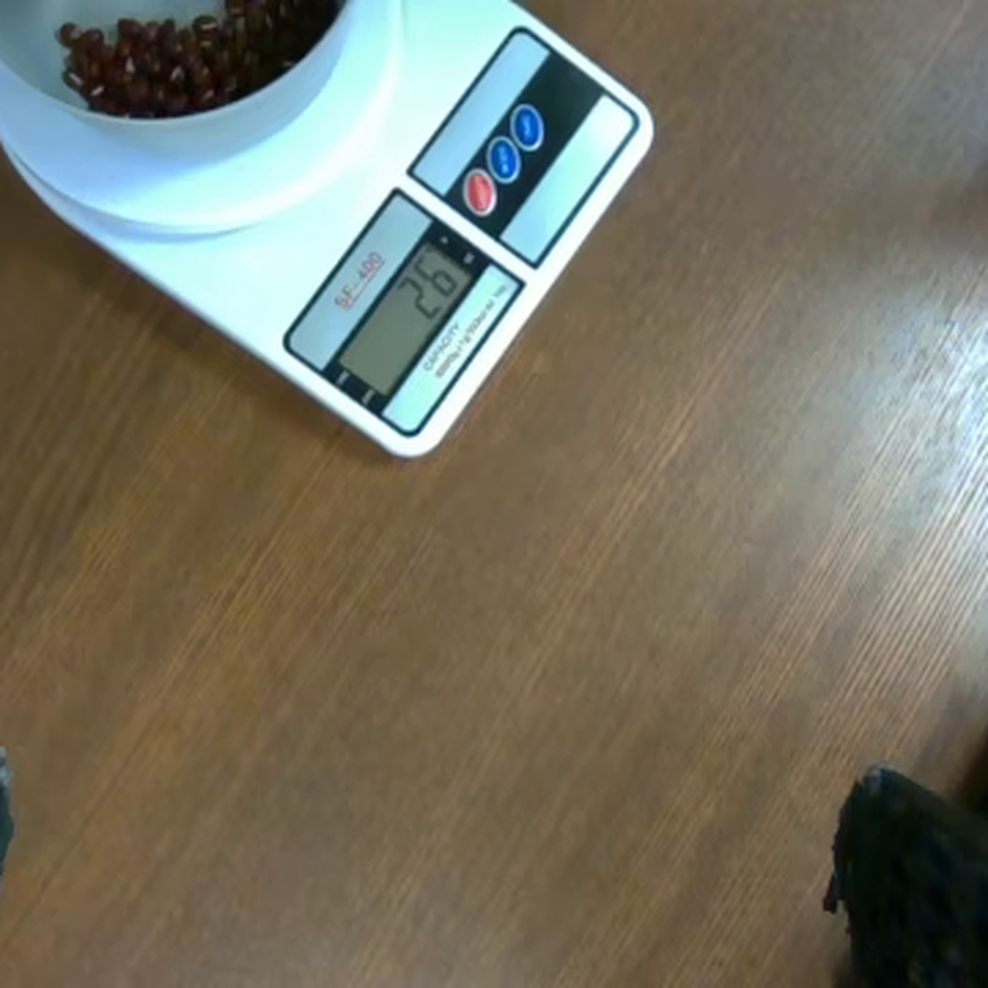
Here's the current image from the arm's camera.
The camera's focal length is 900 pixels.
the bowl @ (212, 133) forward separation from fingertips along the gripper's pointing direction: 205 mm
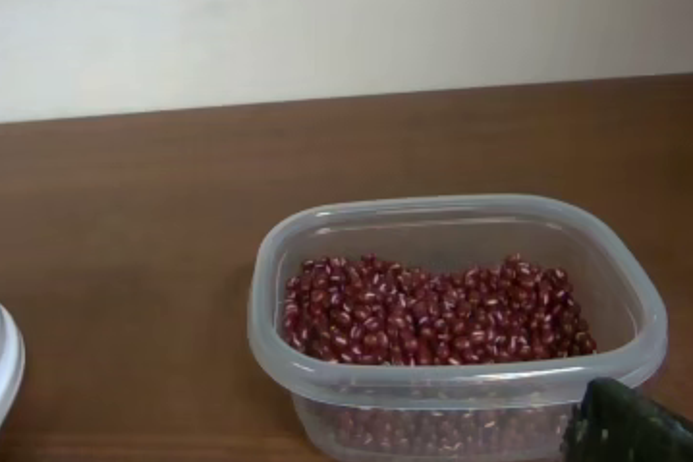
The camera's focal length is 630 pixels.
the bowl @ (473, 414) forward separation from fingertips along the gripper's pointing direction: 104 mm
